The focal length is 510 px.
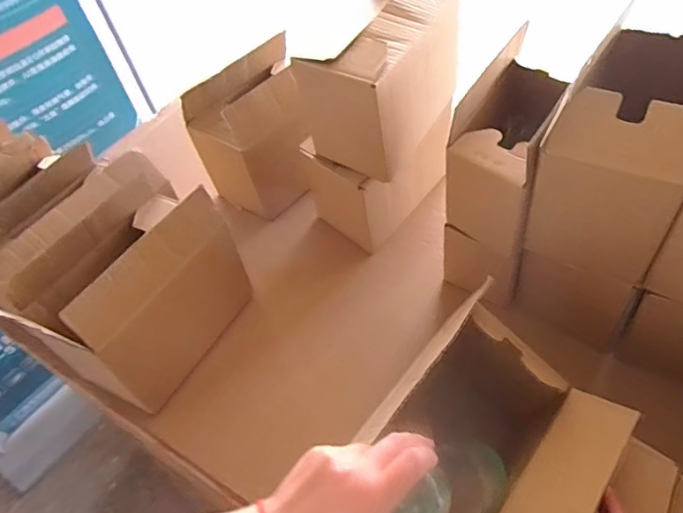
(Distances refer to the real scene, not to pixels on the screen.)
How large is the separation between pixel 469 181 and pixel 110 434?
1.371m

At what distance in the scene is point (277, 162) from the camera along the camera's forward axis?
2.832 ft

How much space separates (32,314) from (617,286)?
74.4 centimetres

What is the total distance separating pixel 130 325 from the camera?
605mm

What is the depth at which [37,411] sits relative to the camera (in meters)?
1.577

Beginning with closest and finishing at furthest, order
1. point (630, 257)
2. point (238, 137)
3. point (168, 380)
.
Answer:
point (630, 257) < point (168, 380) < point (238, 137)

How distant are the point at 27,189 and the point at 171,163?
468 mm

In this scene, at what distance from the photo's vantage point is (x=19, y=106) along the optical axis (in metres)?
1.178

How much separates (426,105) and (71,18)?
91.7 cm

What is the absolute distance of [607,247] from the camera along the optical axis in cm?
55.2

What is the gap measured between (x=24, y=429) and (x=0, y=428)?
0.072 meters

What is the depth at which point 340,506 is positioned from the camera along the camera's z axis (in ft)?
1.060

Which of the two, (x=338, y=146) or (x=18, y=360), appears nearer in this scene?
(x=338, y=146)

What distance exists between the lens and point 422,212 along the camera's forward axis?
870 mm

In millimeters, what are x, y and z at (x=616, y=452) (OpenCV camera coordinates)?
(232, 165, 420)

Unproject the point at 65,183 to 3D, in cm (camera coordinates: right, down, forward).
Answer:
(-39.5, -10.6, 76.1)

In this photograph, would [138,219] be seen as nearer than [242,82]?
Yes

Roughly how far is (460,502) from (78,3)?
4.149 feet

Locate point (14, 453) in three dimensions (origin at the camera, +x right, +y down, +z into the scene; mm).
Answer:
(-908, 548, 1485)

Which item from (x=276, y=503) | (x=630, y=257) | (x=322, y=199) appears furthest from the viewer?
(x=322, y=199)

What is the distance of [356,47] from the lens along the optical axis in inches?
24.80

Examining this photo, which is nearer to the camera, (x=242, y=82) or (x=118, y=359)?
(x=118, y=359)

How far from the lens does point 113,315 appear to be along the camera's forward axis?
581 mm
